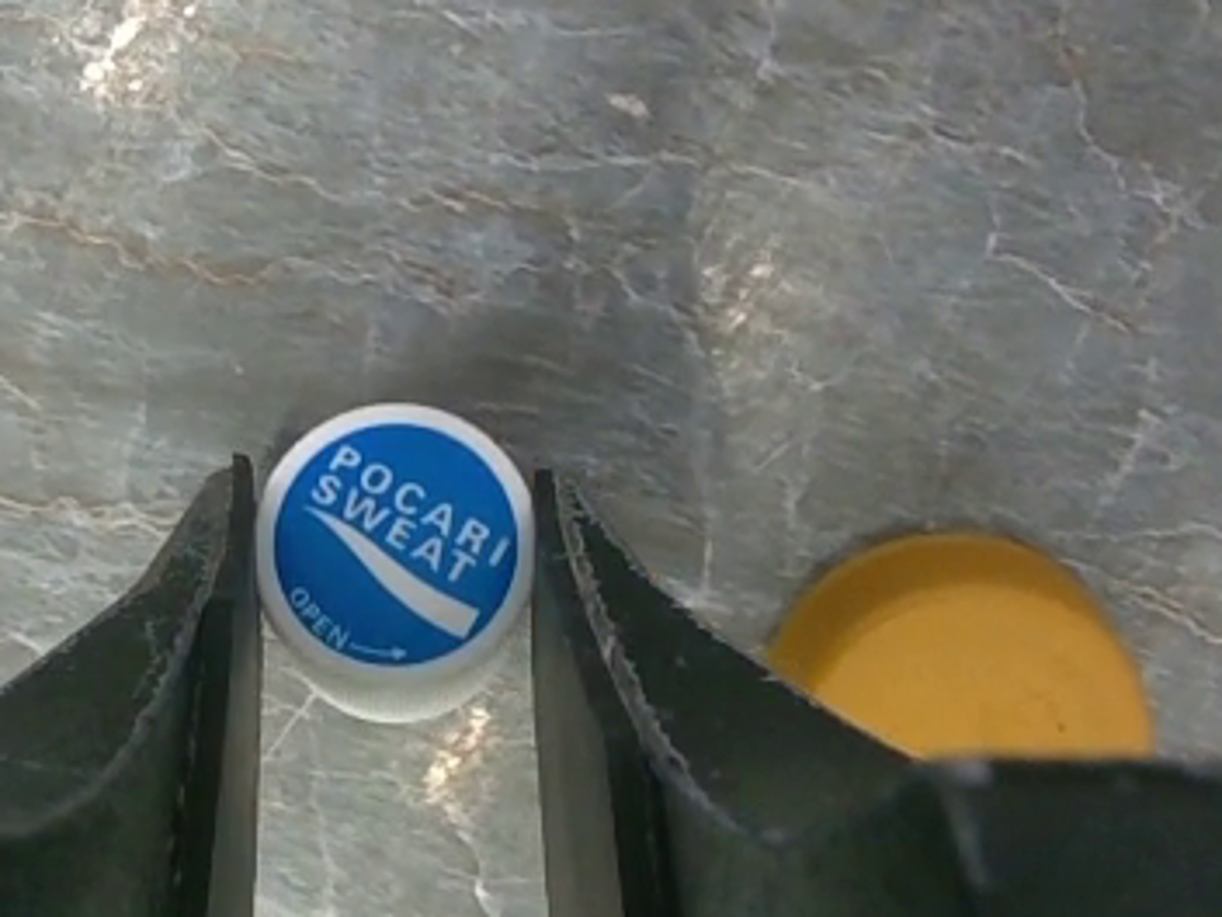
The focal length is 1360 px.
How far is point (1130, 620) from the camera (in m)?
0.15
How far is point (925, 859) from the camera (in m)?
0.04
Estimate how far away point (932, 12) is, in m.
0.14
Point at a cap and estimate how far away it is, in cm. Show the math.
Location: (390, 515)
Endpoints: (395, 404), (395, 720)
Size in pixels = 720 − 404 = 316 px
Real size ≈ 3.0 cm
Distance from the camera = focal length × real size ÷ size in pixels = 1360 × 3.0 ÷ 316 = 12.9 cm
